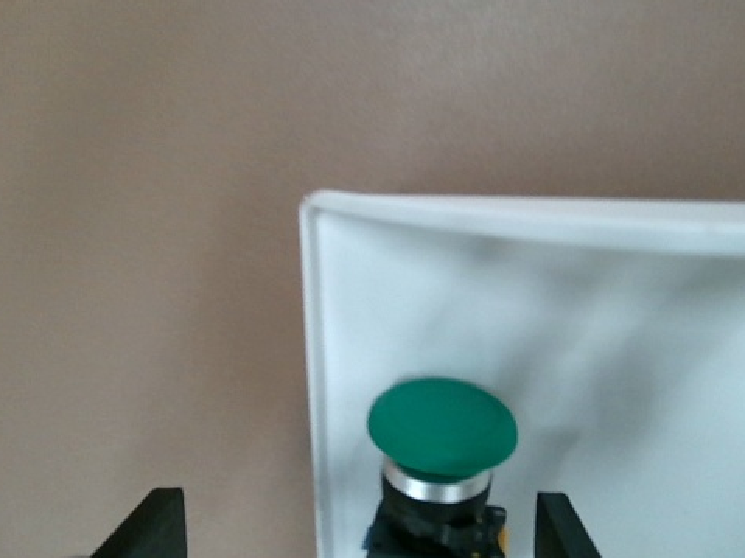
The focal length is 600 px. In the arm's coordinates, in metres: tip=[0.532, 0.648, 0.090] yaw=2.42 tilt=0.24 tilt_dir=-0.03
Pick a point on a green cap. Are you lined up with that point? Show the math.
Green cap: at (440, 426)
Spot straight below the gripper: (375, 482)
Offset right in the image ≈ 0.020 m
Offset up in the image ≈ 0.020 m
Image right, in the arm's axes = (cos(yaw), sin(yaw)) = (cos(2.42), sin(2.42)) = (-0.751, 0.661)
Image up, in the arm's axes = (-sin(yaw), cos(yaw)) = (-0.661, -0.751)
Move = offset right × image right + offset up × image up = 0.020 × (-0.751, 0.661) + 0.020 × (-0.661, -0.751) = (-0.028, -0.002) m
New position = tip + move = (0.532, 0.648) + (-0.028, -0.002) = (0.504, 0.646) m
Length of the move = √((-0.028)² + (-0.002)²) = 0.028 m
Lined up (within 0.02 m)? 0.028 ≥ 0.02, so no
